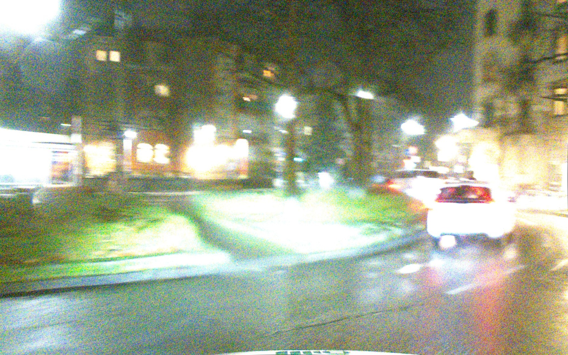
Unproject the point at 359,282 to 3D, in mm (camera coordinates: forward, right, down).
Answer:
(7120, 1063, 1540)

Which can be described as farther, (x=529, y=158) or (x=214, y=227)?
(x=529, y=158)

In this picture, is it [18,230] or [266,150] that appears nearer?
[18,230]

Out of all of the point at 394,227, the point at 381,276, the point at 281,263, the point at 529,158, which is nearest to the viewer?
the point at 381,276

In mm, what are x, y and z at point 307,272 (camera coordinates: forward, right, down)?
(7848, 316, 1526)

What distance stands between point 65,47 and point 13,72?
2021 mm

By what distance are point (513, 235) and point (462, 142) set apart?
103 ft

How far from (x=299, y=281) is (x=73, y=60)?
673cm

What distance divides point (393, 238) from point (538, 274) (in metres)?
3.95

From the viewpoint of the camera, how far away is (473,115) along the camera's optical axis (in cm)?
3942

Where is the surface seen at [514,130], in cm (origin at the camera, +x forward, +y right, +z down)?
(3531, 1667, -309)

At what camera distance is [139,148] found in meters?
60.1

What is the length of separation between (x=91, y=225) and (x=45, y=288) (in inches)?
55.1

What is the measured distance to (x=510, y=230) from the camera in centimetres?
1204

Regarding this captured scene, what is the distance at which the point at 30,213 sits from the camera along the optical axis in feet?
28.5

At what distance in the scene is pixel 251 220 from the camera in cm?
1256

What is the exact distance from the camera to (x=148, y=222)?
30.8ft

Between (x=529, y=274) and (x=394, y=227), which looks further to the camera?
(x=394, y=227)

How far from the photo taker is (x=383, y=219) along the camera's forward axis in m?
13.9

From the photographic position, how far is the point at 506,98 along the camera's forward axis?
36409 mm

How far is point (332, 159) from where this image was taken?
68.7 metres

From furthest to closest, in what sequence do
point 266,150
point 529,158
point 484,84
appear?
point 266,150 → point 484,84 → point 529,158

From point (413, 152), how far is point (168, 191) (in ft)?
71.0
